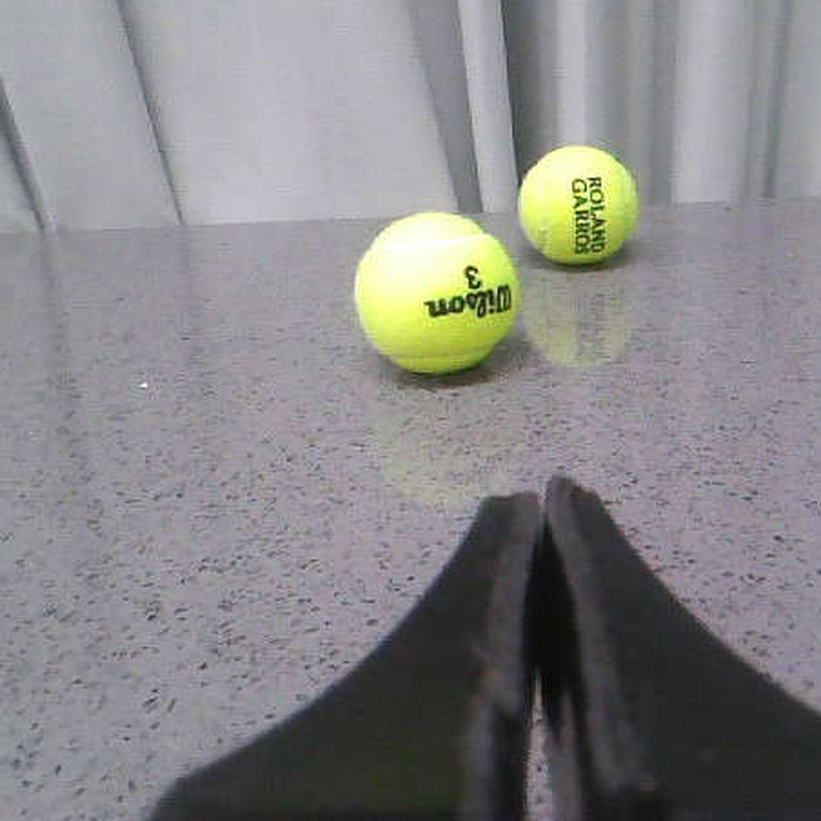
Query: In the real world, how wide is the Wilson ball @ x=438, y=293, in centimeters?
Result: 6.7 centimeters
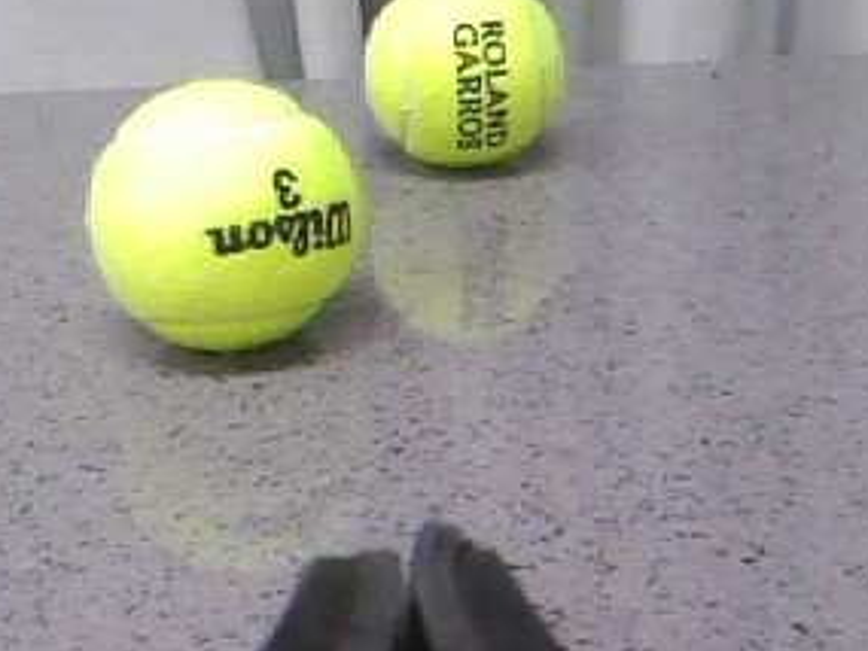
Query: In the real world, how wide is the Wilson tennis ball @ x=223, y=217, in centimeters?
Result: 6.8 centimeters
